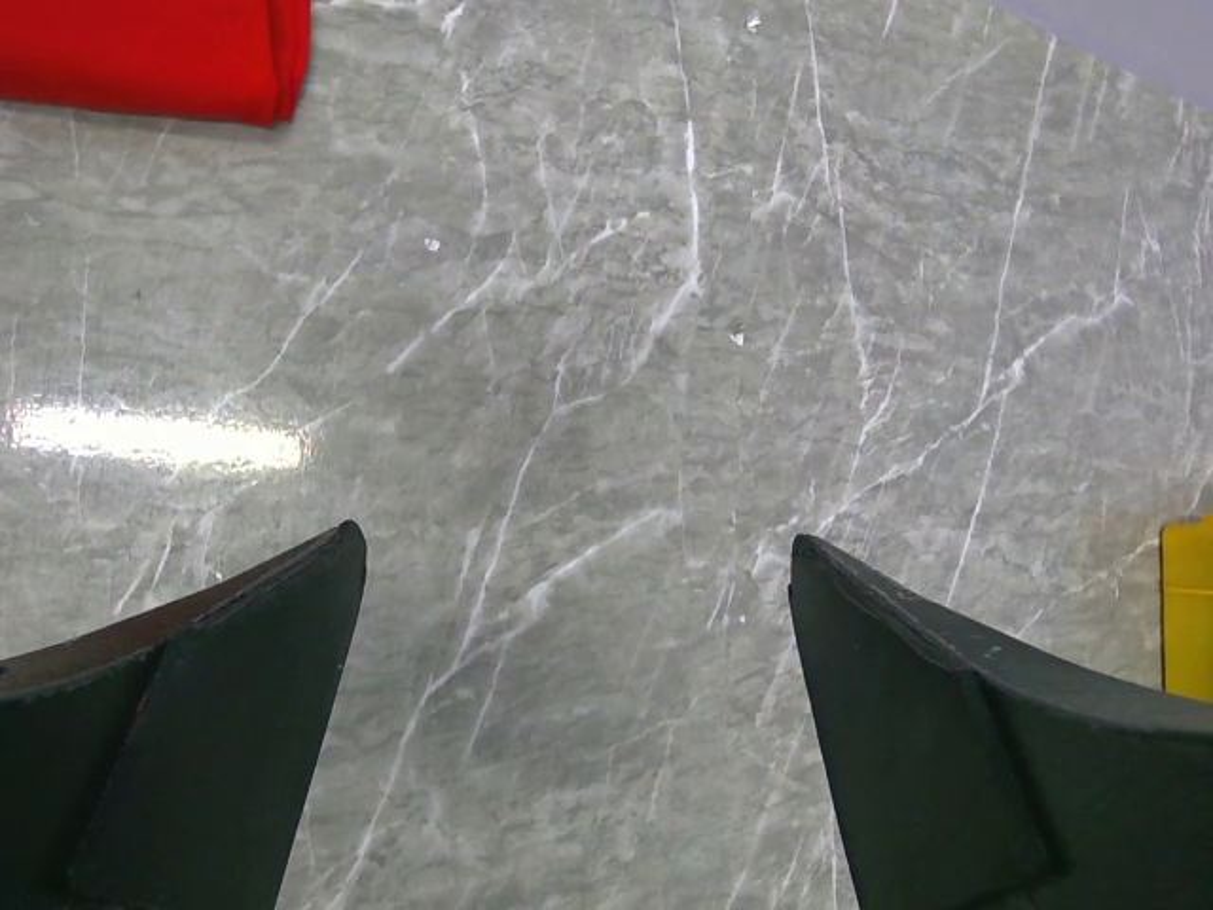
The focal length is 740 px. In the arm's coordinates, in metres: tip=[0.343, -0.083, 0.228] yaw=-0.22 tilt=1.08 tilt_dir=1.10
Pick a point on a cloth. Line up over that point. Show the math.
Cloth: at (165, 57)
Where the gripper would land: (400, 554)
Gap right in the picture ≈ -0.109 m
Gap up in the picture ≈ 0.197 m
Picture right, in the arm's axes = (cos(yaw), sin(yaw)) = (cos(-0.22), sin(-0.22)) = (0.976, -0.218)
Picture up, in the arm's axes = (-sin(yaw), cos(yaw)) = (0.218, 0.976)
Move = gap right * picture right + gap up * picture up = -0.109 * (0.976, -0.218) + 0.197 * (0.218, 0.976) = (-0.063, 0.216) m
Goal = tip + move = (0.343, -0.083) + (-0.063, 0.216) = (0.280, 0.133) m
Length of the move = sqrt((-0.063)^2 + 0.216^2) = 0.225 m
Already lined up (within 0.02 m)? 0.225 >= 0.02, so no
